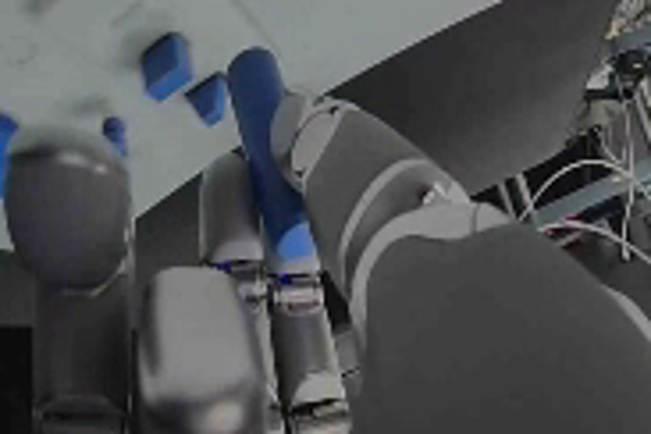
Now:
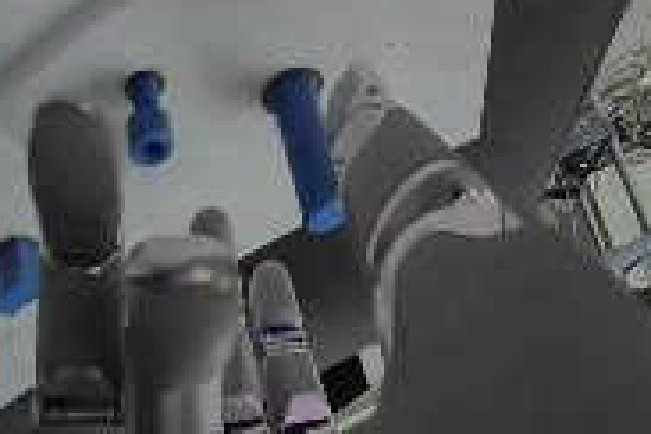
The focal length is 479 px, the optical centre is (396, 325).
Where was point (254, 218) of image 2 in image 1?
[358, 38]
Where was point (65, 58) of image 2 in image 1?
out of view
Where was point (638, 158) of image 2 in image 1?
out of view
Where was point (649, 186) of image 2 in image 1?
out of view
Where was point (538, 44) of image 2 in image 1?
out of view
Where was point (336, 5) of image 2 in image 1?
out of view
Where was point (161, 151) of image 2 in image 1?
out of view
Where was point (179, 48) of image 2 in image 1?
out of view
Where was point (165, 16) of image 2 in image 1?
out of view
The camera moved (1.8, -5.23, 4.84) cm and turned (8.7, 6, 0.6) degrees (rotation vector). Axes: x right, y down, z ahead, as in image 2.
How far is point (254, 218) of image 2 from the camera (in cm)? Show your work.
In image 1: (358, 38)
Lens distortion: too large to triangulate
Depth by eye ≈ 22.7 cm
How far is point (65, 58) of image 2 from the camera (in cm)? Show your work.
In image 1: out of view, so can't triangulate
Depth by eye ≈ 10.2 cm
